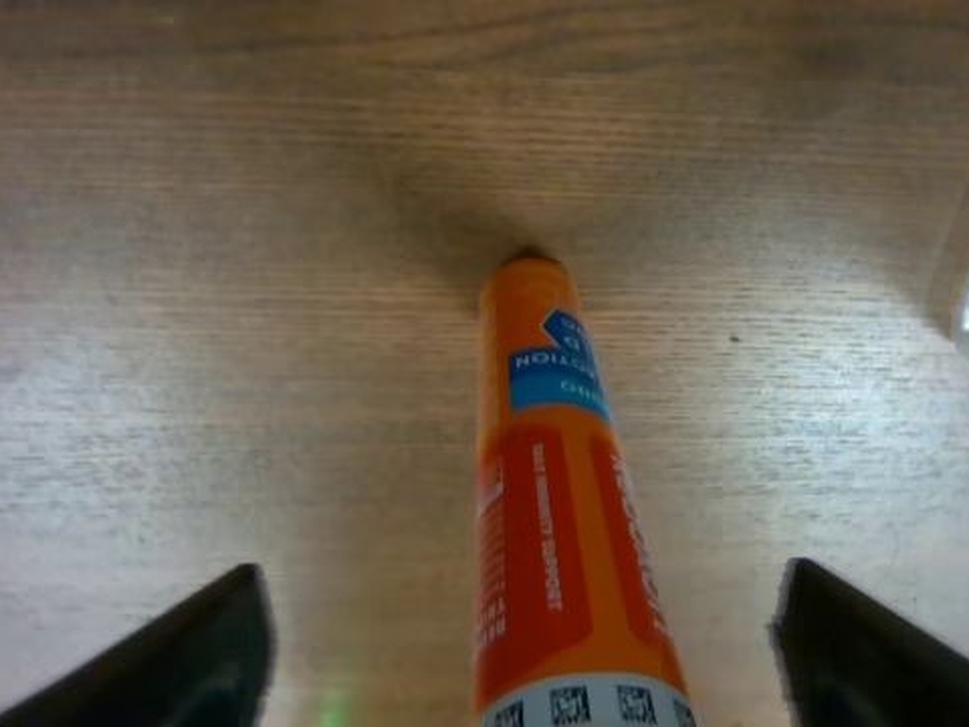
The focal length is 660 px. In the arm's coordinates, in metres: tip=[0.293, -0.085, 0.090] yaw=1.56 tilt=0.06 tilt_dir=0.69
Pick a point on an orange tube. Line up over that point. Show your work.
Orange tube: at (550, 495)
Going straight down, the gripper lands at: (514, 305)
Offset right in the picture ≈ 0.004 m
Offset up in the picture ≈ 0.010 m, after correcting for the viewing angle (in raw pixels, the point is below the landing spot)
Picture right, in the arm's axes = (cos(yaw), sin(yaw)) = (cos(1.56), sin(1.56)) = (0.011, 1.000)
Picture up, in the arm's axes = (-sin(yaw), cos(yaw)) = (-1.000, 0.011)
Move = offset right · picture right + offset up · picture up = 0.004 · (0.011, 1.000) + 0.010 · (-1.000, 0.011) = (-0.010, 0.004) m
Target = tip + move = (0.293, -0.085) + (-0.010, 0.004) = (0.283, -0.081) m
Length of the move = √((-0.010)² + 0.004²) = 0.011 m
Lined up before the move (within 0.02 m)? 0.011 < 0.02, so yes
